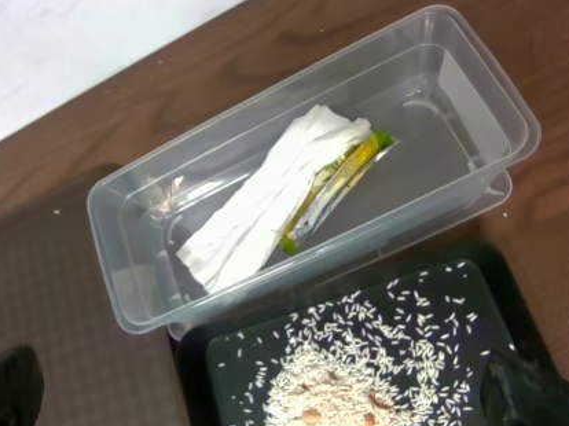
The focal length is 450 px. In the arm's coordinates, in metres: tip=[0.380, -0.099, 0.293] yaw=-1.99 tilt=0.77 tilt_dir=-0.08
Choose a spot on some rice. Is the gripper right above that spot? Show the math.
Rice: pixel (355, 397)
Spot straight below the gripper: (365, 363)
Offset right in the picture ≈ -0.010 m
Offset up in the picture ≈ -0.026 m
Picture right, in the arm's axes = (cos(yaw), sin(yaw)) = (cos(-1.99), sin(-1.99)) = (-0.407, -0.913)
Picture up, in the arm's axes = (-sin(yaw), cos(yaw)) = (0.913, -0.407)
Move = offset right × picture right + offset up × picture up = -0.010 × (-0.407, -0.913) + (-0.026) × (0.913, -0.407) = (-0.020, 0.020) m
New position = tip + move = (0.380, -0.099) + (-0.020, 0.020) = (0.360, -0.079) m
Length of the move = √((-0.020)² + 0.020²) = 0.028 m
Lined up (within 0.02 m)? 0.028 ≥ 0.02, so no
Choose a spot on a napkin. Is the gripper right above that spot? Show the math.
Napkin: pixel (260, 202)
Spot straight below the gripper: (365, 363)
Offset right in the picture ≈ -0.084 m
Offset up in the picture ≈ 0.140 m
Picture right, in the arm's axes = (cos(yaw), sin(yaw)) = (cos(-1.99), sin(-1.99)) = (-0.407, -0.913)
Picture up, in the arm's axes = (-sin(yaw), cos(yaw)) = (0.913, -0.407)
Move = offset right × picture right + offset up × picture up = -0.084 × (-0.407, -0.913) + 0.140 × (0.913, -0.407) = (0.162, 0.020) m
New position = tip + move = (0.380, -0.099) + (0.162, 0.020) = (0.542, -0.079) m
Length of the move = √(0.162² + 0.020²) = 0.163 m
Lined up (within 0.02 m)? 0.163 ≥ 0.02, so no
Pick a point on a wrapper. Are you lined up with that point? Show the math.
Wrapper: pixel (340, 183)
Spot straight below the gripper: (365, 363)
Offset right in the picture ≈ -0.010 m
Offset up in the picture ≈ 0.149 m
Picture right, in the arm's axes = (cos(yaw), sin(yaw)) = (cos(-1.99), sin(-1.99)) = (-0.407, -0.913)
Picture up, in the arm's axes = (-sin(yaw), cos(yaw)) = (0.913, -0.407)
Move = offset right × picture right + offset up × picture up = -0.010 × (-0.407, -0.913) + 0.149 × (0.913, -0.407) = (0.140, -0.052) m
New position = tip + move = (0.380, -0.099) + (0.140, -0.052) = (0.520, -0.151) m
Length of the move = √(0.140² + (-0.052)²) = 0.149 m
Lined up (within 0.02 m)? 0.149 ≥ 0.02, so no
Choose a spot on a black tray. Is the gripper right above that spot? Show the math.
Black tray: pixel (231, 388)
Spot straight below the gripper: (365, 363)
Offset right in the picture ≈ -0.117 m
Offset up in the picture ≈ -0.023 m
Picture right, in the arm's axes = (cos(yaw), sin(yaw)) = (cos(-1.99), sin(-1.99)) = (-0.407, -0.913)
Picture up, in the arm's axes = (-sin(yaw), cos(yaw)) = (0.913, -0.407)
Move = offset right × picture right + offset up × picture up = -0.117 × (-0.407, -0.913) + (-0.023) × (0.913, -0.407) = (0.027, 0.116) m
New position = tip + move = (0.380, -0.099) + (0.027, 0.116) = (0.407, 0.017) m
Length of the move = √(0.027² + 0.116²) = 0.119 m
Lined up (within 0.02 m)? 0.119 ≥ 0.02, so no
